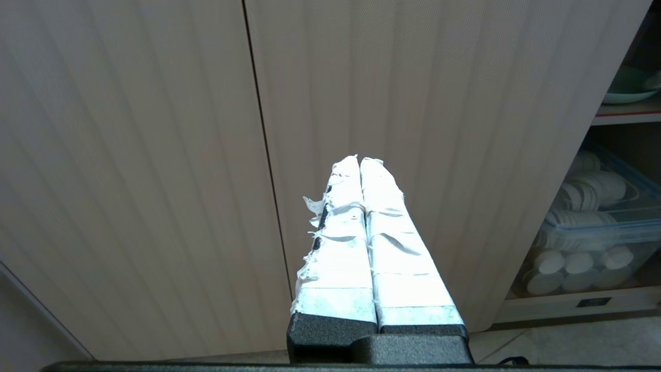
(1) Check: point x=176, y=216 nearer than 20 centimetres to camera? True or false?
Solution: False
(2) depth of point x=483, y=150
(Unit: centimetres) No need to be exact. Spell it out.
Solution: Forty-three centimetres
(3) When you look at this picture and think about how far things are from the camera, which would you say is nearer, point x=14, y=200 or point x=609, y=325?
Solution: Point x=14, y=200
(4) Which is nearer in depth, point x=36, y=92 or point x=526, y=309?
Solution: Point x=36, y=92
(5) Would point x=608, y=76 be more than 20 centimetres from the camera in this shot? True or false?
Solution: True
